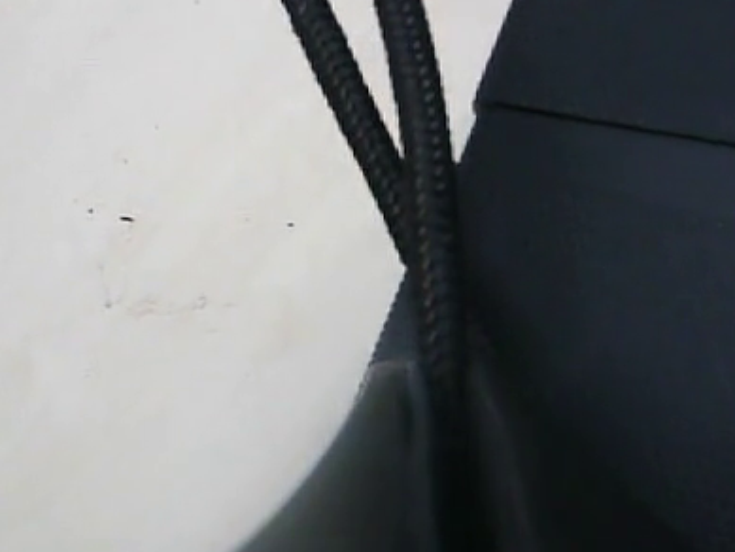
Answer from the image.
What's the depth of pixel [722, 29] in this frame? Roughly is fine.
0.15 m

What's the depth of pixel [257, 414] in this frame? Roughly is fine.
0.24 m

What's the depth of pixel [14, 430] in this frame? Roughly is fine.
0.28 m

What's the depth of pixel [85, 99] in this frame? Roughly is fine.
0.32 m

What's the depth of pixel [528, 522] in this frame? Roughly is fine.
0.08 m

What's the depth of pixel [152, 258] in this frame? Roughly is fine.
0.28 m

